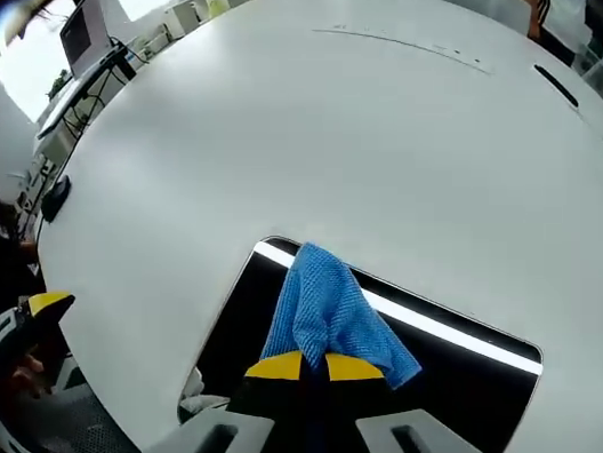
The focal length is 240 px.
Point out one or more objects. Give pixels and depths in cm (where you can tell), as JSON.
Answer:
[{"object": "mirror", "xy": [436, 367]}, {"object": "woven blue cloth", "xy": [324, 304], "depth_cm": 11.0}]

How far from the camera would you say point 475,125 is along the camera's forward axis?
18.1 cm

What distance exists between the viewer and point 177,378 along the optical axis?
0.134m

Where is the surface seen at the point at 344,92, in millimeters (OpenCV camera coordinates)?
(44, -142, 222)

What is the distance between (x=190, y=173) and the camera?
0.690 feet

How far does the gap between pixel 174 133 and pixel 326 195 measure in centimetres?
21.0

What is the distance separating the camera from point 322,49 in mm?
278

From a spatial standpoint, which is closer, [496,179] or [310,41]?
[496,179]

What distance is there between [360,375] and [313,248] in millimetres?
71

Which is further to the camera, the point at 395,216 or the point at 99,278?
the point at 99,278

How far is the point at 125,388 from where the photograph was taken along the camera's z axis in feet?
0.438

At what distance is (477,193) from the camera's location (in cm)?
15.2

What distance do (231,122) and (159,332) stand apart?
21.0cm

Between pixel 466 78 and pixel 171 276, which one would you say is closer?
pixel 171 276

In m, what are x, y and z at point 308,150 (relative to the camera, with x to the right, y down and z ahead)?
(0.006, -0.063, 0.194)

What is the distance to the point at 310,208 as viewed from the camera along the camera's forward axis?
0.559 ft

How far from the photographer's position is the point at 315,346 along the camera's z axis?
9.7 centimetres

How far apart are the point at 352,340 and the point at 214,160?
0.190m
